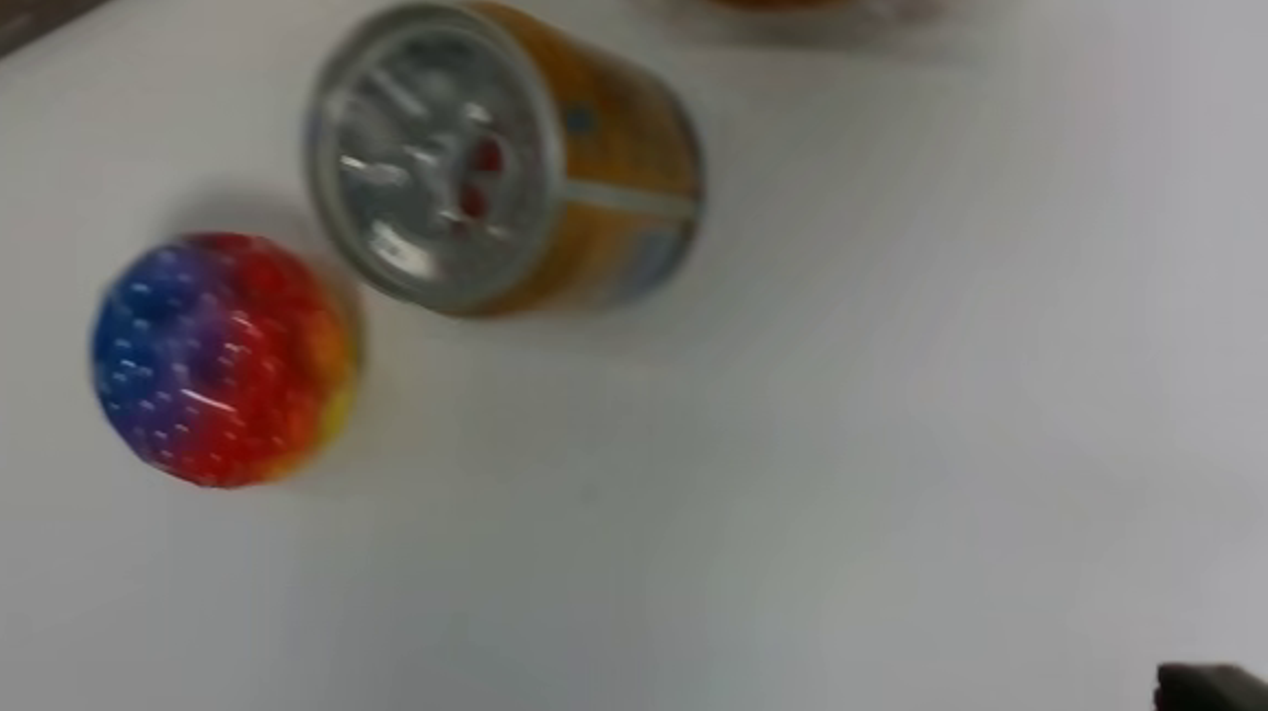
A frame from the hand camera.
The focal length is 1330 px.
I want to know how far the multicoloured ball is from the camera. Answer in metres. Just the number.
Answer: 0.336
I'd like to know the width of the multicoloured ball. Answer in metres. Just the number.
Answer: 0.065
